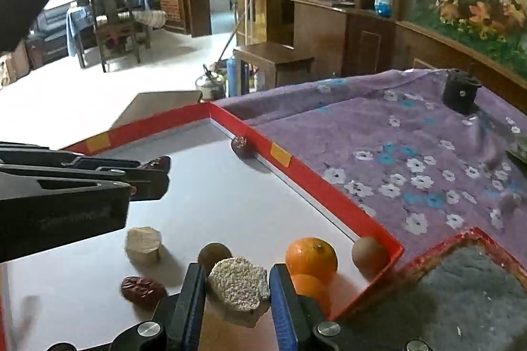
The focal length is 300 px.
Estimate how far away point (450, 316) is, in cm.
15.4
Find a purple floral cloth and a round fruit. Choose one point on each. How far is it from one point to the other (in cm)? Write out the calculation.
Purple floral cloth: at (429, 170), depth ≈ 27.2 cm
Round fruit: at (307, 256), depth ≈ 17.0 cm
Difference in the image plane ≈ 18.5 cm
Depth difference = 27.2 - 17.0 = 10.2 cm
Distance = √(difference in the image plane² + depth difference²) = √(18.5² + 10.2²) = 21.1 cm
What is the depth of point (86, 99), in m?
2.204
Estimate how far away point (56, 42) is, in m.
3.191
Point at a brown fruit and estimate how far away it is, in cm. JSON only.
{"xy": [368, 254], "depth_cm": 18.1}
